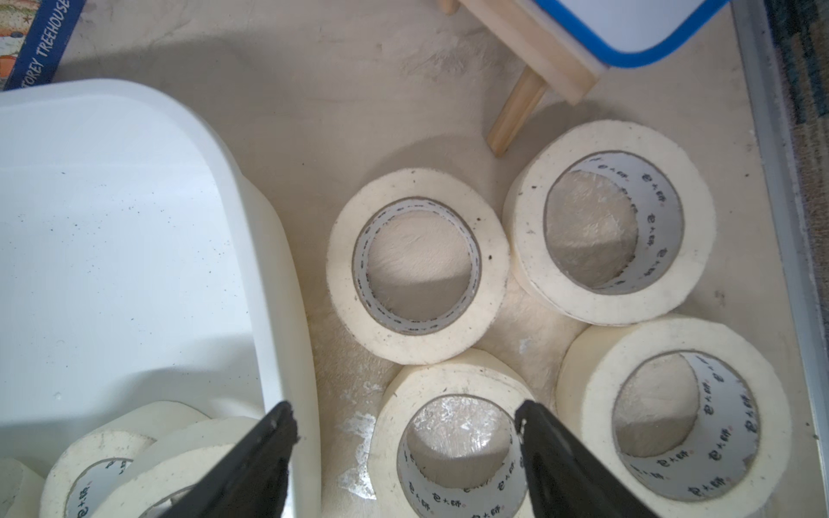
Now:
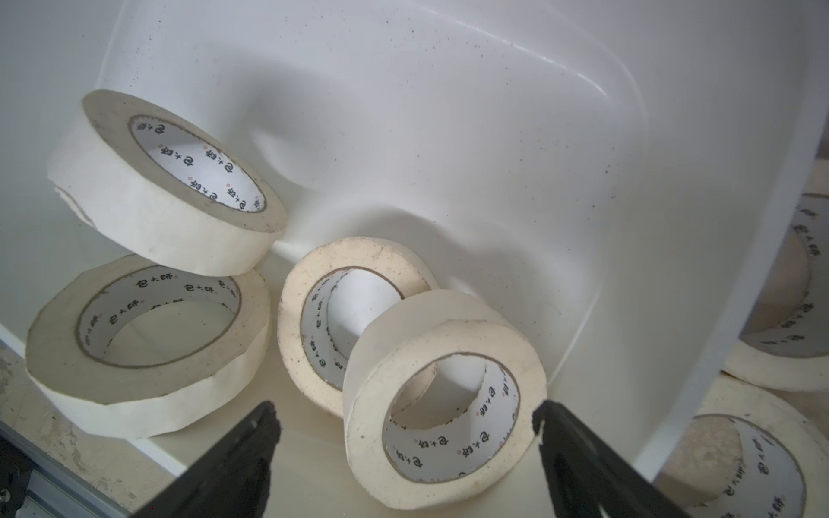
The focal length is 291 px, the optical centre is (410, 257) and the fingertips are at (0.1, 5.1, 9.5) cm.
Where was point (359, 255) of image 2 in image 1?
[87, 454]
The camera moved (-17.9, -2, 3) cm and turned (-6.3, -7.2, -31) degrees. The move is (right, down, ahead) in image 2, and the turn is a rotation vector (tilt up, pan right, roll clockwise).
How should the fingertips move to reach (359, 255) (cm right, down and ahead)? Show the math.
Same point in image 1: (87, 454)
Lens distortion: small
Without the rotation = (87, 454) rotated by (6.3, 7.2, 31) degrees = (129, 239)
Disparity in x = 129 - 359 = -230 px
Pixels from centre = 129 - 410 = -281 px
Depth = (focal length * move right - pixels from centre * move ahead) / disparity = (291 * (-17.9) - (-281) * 3) / (-230) = (-5208.9 - (-843)) / (-230) = -4365.9 / (-230) = 19.0 cm
Right of the camera = (x - centre x) * depth / focal length = (359 - 410) * 19.0 / 291 = -3.3 cm
Down from the camera = (y - centre y) * depth / focal length = (255 - 257) * 19.0 / 291 = -0.1 cm
From the fingertips = (right, down, depth) - fingertips = (-3.3, -0.1, 19.0) - (0.1, 5.1, 9.5) = (-3.4, -5.2, 9.5) cm
If I closed now, would that point be between the fingertips? no
